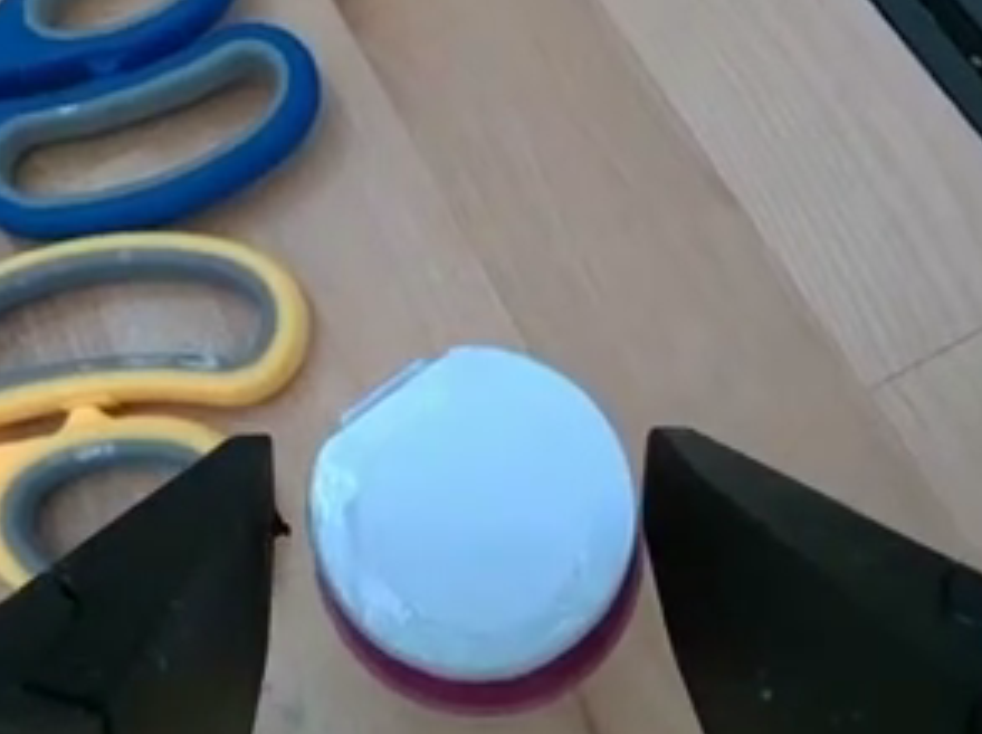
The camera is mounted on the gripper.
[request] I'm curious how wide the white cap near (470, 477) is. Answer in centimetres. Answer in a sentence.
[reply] A gripper closing on the white cap near (470, 477) needs an opening of about 2.6 cm.
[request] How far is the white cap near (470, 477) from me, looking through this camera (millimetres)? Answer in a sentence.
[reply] The white cap near (470, 477) appears at a camera distance of 88 mm.
